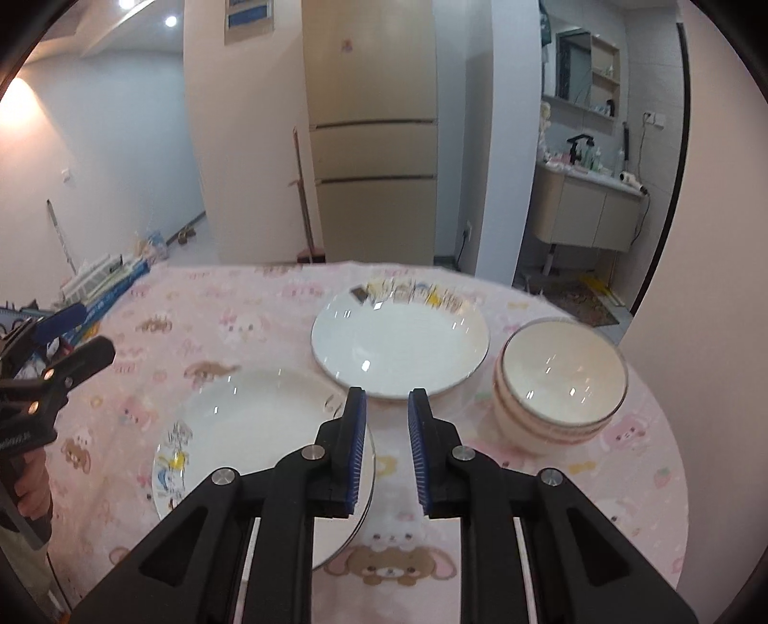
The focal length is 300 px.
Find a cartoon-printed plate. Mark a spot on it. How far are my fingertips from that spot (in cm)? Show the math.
Where the fingertips would meet: pixel (385, 401), depth ≈ 12.9 cm
Cartoon-printed plate: pixel (393, 336), depth ≈ 37.3 cm
Ahead = object depth - fingertip depth = 37.3 - 12.9 = 24.4 cm
Right of the fingertips ≈ 1.2 cm
Down from the fingertips ≈ -1.5 cm
Distance = √(ahead² + right² + down²) = √(24.4² + 1.2² + (-1.5)²) = 24.5 cm
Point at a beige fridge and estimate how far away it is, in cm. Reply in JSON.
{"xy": [374, 161], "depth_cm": 109.4}
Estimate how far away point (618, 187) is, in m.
1.13
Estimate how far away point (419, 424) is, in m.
0.09
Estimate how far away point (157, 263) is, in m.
2.25
